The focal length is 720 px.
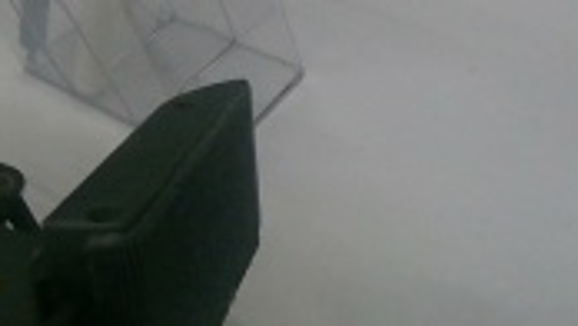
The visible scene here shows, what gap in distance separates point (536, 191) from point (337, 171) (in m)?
0.073

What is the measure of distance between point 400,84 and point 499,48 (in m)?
0.046

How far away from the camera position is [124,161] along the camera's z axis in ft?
0.268

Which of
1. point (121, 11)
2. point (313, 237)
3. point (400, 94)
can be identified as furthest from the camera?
point (400, 94)

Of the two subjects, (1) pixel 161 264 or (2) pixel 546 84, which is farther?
(2) pixel 546 84

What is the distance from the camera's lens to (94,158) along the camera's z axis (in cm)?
30.7

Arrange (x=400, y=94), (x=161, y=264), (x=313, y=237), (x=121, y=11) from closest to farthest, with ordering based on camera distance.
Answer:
(x=161, y=264) → (x=121, y=11) → (x=313, y=237) → (x=400, y=94)

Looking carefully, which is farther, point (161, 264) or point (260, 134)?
point (260, 134)

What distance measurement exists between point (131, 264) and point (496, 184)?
200mm

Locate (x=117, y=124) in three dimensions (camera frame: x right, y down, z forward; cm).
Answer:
(-6.9, -1.7, 31.6)

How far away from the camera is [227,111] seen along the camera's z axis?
91mm

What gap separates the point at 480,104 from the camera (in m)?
0.275

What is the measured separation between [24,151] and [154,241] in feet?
0.867

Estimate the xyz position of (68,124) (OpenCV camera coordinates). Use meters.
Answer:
(-0.090, -0.017, 0.323)

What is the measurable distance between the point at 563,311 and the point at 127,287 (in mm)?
177

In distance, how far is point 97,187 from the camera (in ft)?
0.252

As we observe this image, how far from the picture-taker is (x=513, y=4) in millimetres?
308

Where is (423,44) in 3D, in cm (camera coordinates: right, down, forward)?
(5.8, -5.1, 30.5)

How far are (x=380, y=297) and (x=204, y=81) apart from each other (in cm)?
9.9

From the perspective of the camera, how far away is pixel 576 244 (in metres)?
0.226

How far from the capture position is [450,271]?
0.766ft

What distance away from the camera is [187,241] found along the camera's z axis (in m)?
0.079

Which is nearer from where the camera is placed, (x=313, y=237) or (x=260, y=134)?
(x=313, y=237)
